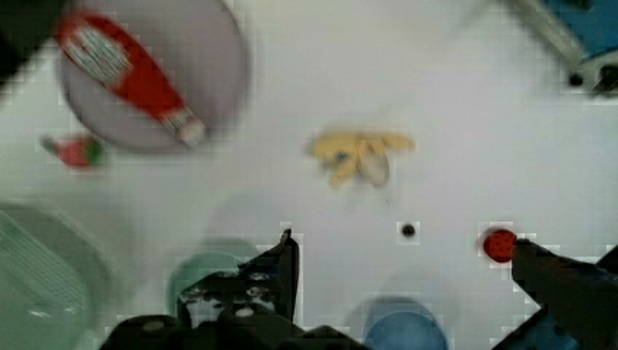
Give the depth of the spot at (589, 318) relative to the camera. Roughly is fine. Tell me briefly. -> Depth: 5 in.
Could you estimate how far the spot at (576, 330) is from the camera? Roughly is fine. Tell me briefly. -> Maybe 5 in.
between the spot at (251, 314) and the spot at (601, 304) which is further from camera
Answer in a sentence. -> That would be the spot at (601, 304).
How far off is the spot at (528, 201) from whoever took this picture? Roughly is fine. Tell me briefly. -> 22 in, roughly.
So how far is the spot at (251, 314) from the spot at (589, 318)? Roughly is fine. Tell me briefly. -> About 4 in.
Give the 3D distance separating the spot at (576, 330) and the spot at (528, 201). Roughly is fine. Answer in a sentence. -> It's about 18 in.
